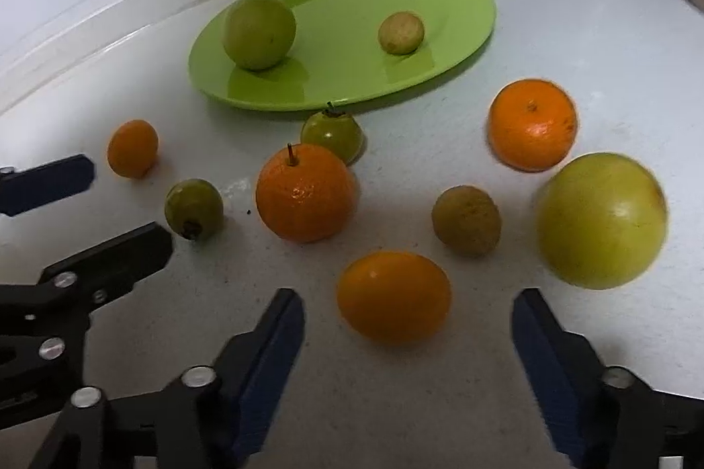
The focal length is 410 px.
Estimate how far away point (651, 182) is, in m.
0.123
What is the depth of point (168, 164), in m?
0.213
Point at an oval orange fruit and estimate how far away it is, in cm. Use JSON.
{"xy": [393, 297], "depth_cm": 12.4}
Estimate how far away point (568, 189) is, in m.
0.132
